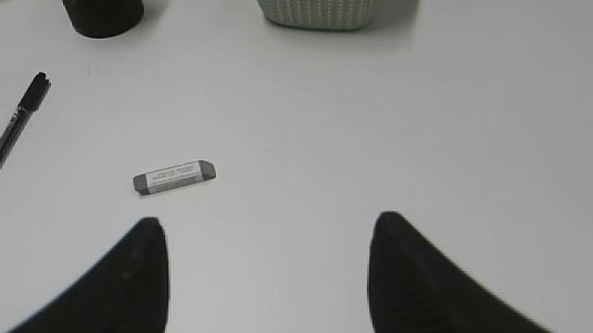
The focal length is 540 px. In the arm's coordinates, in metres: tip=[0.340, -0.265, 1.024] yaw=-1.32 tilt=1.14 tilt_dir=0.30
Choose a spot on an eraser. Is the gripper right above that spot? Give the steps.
Eraser: at (183, 175)
Where the gripper would land: below the image
Error right in the image ≈ -0.087 m
Error up in the image ≈ 0.205 m
Image right, in the arm's axes = (cos(yaw), sin(yaw)) = (cos(-1.32), sin(-1.32)) = (0.248, -0.969)
Image up, in the arm's axes = (-sin(yaw), cos(yaw)) = (0.969, 0.248)
Move = error right · image right + error up · image up = -0.087 · (0.248, -0.969) + 0.205 · (0.969, 0.248) = (0.177, 0.135) m
Goal = tip + move = (0.340, -0.265) + (0.177, 0.135) = (0.517, -0.130) m
Length of the move = √(0.177² + 0.135²) = 0.223 m
Lined up (within 0.02 m)? 0.223 ≥ 0.02, so no
